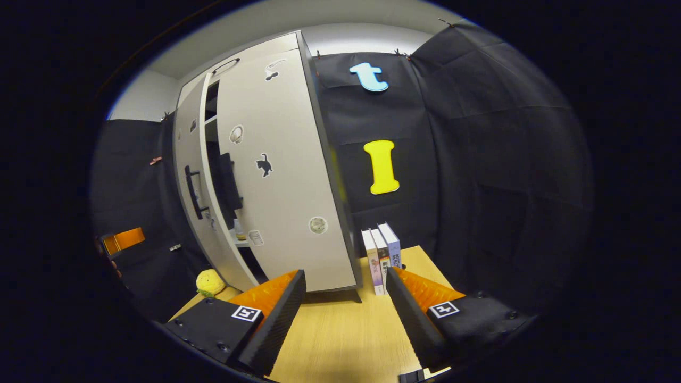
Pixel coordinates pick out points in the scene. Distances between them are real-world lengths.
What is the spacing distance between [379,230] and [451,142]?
639 millimetres

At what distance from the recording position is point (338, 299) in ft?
1.668

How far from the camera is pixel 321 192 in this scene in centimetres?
37.7

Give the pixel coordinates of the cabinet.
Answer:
[250,53]

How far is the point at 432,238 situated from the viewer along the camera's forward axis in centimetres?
96.8

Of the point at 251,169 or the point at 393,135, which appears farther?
the point at 393,135

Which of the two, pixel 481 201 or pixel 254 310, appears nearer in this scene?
pixel 254 310

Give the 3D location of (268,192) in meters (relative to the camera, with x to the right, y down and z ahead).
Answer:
(-0.165, -0.007, 0.366)

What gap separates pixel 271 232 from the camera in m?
0.387

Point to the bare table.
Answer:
(346,340)

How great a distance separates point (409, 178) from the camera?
0.855 metres

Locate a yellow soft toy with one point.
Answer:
(210,282)

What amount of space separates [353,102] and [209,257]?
998 millimetres

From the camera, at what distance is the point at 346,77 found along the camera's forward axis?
0.713 metres

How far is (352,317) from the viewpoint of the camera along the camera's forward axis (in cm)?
40.7

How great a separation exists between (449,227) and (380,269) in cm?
64.2

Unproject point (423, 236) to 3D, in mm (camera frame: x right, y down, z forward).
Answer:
(524, 294, 950)

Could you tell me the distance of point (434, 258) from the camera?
101.4cm

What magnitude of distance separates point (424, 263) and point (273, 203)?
2.222ft

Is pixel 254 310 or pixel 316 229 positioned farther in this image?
pixel 316 229
